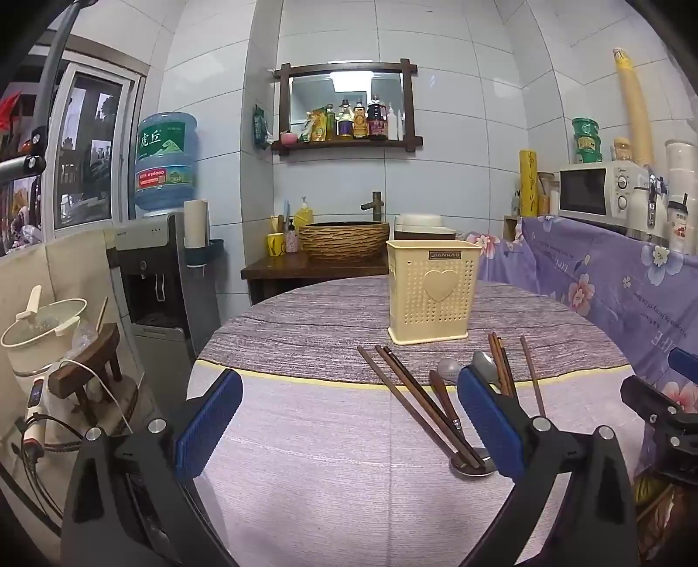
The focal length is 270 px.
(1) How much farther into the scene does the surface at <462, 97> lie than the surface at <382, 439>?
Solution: 88.3 cm
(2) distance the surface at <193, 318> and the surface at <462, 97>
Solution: 173.9 cm
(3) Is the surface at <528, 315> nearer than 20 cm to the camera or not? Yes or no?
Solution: no
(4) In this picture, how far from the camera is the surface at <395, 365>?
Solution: 35.1 cm
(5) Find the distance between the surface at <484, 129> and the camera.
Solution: 116.9 cm
